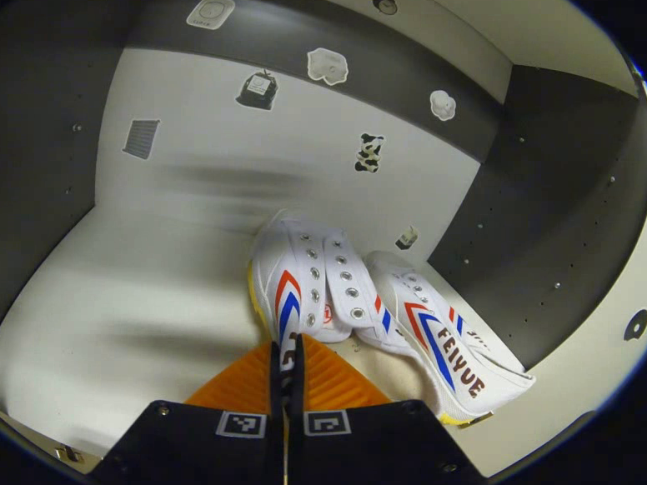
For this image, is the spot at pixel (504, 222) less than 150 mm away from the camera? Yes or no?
no
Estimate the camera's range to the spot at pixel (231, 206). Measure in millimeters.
Its depth is about 267 mm.
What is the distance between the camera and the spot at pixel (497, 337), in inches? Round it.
It's 12 in away.
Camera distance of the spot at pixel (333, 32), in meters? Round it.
Roughly 0.18 m from the viewpoint.
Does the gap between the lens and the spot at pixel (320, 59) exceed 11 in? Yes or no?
no
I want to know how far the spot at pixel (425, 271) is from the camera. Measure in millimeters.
That's 406 mm.
